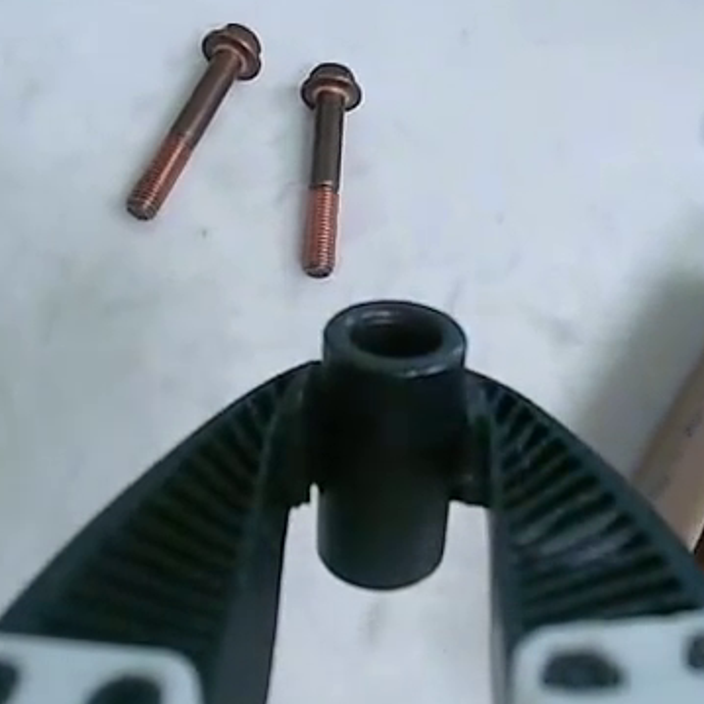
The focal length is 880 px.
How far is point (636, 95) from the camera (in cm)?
37.6
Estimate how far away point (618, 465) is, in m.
0.282
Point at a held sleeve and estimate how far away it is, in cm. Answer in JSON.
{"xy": [395, 481], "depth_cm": 12.1}
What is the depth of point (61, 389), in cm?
23.5
